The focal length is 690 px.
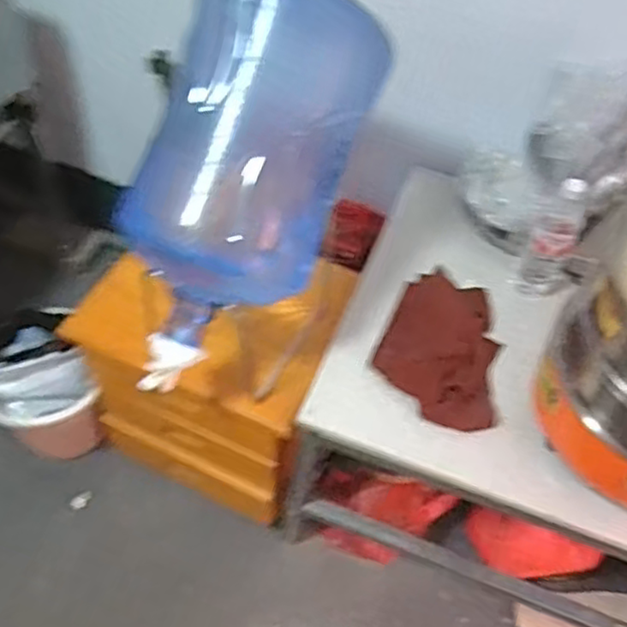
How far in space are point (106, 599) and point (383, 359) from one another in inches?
30.54

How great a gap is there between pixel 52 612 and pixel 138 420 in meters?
0.402

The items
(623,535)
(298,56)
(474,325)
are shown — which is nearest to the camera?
(298,56)

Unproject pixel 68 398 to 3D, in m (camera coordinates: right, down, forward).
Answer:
(-0.495, 0.172, 1.385)

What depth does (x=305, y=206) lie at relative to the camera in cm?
86.2

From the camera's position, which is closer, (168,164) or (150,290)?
(168,164)

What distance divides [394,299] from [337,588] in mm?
619

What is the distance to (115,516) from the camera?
4.736 ft

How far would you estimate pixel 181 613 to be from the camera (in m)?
1.306

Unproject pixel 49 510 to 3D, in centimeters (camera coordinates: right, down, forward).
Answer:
(-56.0, 41.8, 145.2)

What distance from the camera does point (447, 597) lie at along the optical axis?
139.3cm

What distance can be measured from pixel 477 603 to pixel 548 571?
198 mm

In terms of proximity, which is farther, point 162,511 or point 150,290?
point 162,511

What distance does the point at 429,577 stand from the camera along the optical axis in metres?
1.405

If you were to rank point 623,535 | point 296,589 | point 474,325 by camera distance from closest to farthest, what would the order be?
point 623,535
point 474,325
point 296,589

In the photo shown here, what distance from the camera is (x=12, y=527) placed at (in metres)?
1.435

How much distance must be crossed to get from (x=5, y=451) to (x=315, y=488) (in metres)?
0.698

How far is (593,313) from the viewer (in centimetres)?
80.0

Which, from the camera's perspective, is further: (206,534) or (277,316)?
(206,534)

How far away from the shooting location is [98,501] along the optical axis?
1469 mm

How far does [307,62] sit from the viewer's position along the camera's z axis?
80.7 centimetres

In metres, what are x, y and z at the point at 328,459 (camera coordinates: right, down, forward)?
(0.029, 0.285, 1.331)

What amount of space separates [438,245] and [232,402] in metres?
0.448
